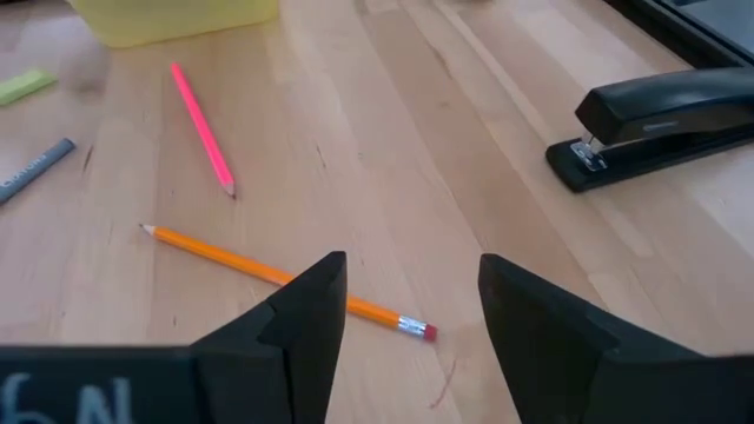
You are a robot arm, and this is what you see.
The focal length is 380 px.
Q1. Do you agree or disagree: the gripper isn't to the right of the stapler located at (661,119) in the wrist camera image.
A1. agree

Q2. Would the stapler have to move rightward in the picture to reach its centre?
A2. no

